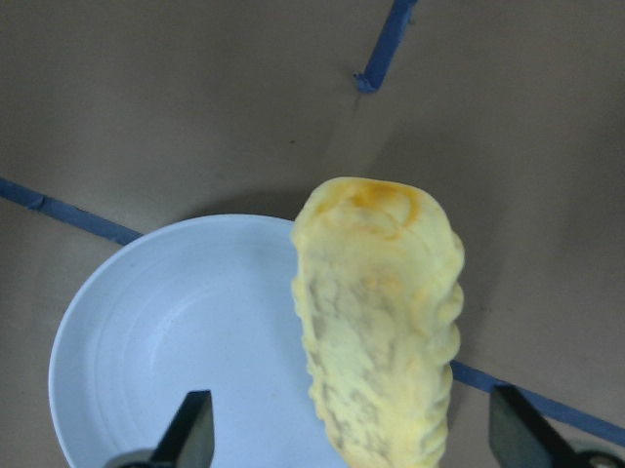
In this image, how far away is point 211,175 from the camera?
0.750ft

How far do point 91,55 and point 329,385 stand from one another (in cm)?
19.2

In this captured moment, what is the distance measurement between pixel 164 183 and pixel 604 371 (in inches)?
9.87

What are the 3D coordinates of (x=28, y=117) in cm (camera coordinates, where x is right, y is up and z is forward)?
(-14.7, 5.8, 22.7)

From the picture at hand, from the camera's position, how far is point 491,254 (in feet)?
0.75

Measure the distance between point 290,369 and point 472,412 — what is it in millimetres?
102

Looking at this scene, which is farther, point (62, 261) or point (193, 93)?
point (62, 261)

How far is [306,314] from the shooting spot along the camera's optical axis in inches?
7.01

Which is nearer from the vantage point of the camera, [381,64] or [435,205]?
[435,205]

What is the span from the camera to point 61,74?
223 mm

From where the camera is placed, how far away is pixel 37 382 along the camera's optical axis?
25.7 centimetres

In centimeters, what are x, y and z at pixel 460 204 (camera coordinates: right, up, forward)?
(7.1, 1.3, 22.5)

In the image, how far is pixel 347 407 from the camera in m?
0.18

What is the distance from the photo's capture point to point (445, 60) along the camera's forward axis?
0.697ft

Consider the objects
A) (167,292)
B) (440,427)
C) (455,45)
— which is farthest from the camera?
(167,292)

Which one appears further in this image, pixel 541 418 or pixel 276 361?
pixel 276 361

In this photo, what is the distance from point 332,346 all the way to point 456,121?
12.3cm

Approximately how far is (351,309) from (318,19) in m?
0.14

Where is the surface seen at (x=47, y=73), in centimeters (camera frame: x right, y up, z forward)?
(-13.5, 7.8, 22.3)

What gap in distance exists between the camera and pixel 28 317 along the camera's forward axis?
249 millimetres

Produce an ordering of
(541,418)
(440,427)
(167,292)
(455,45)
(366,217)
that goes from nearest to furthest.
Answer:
1. (541,418)
2. (366,217)
3. (440,427)
4. (455,45)
5. (167,292)

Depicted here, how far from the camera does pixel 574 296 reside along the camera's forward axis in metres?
0.23

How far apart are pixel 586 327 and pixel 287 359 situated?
15.7 cm
